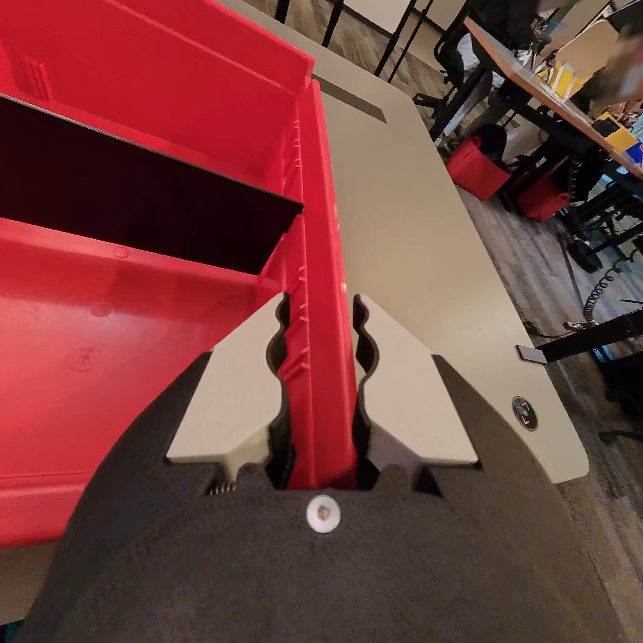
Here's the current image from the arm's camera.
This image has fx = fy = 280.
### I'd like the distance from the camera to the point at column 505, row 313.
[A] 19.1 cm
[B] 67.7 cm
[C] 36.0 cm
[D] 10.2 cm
C

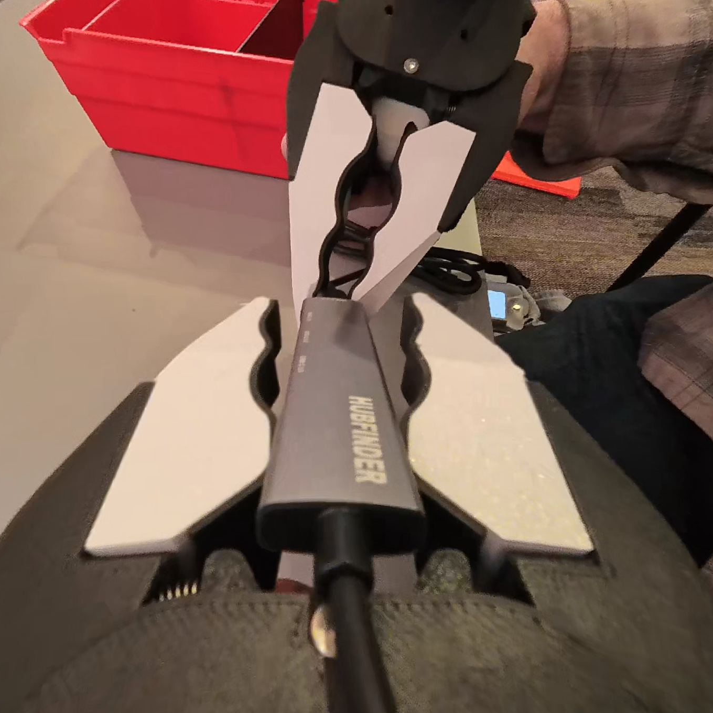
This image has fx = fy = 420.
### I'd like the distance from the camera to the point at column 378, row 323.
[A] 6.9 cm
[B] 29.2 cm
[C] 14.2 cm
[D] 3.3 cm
B

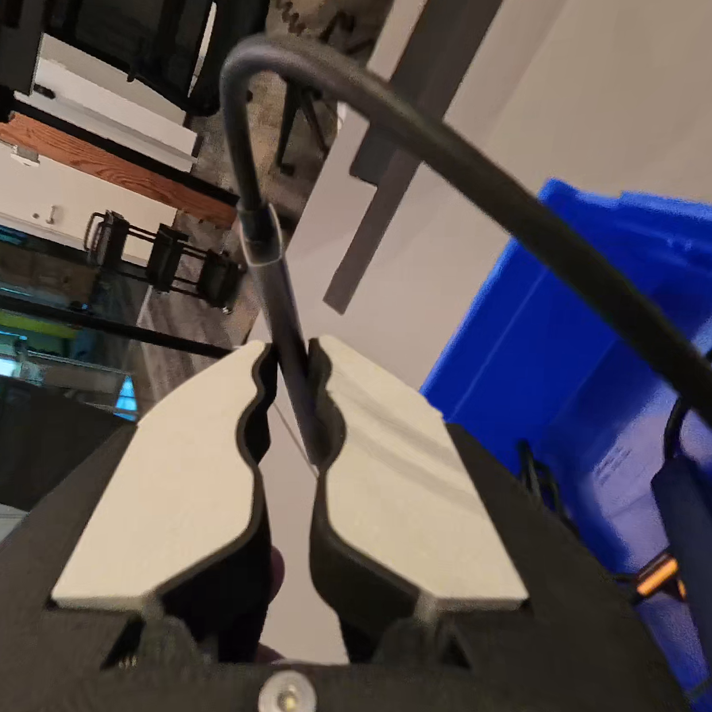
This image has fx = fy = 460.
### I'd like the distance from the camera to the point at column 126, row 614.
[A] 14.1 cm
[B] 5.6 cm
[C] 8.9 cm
B

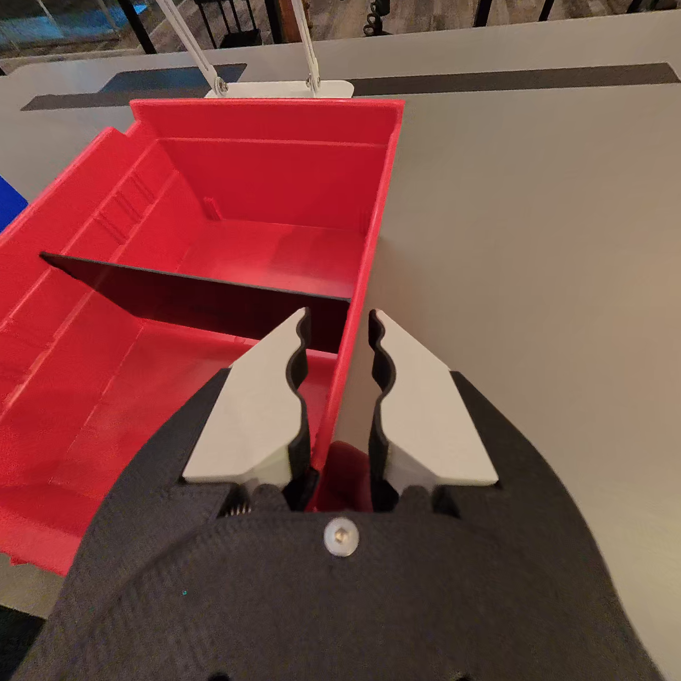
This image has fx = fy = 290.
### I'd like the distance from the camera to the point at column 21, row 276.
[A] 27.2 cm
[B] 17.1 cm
B

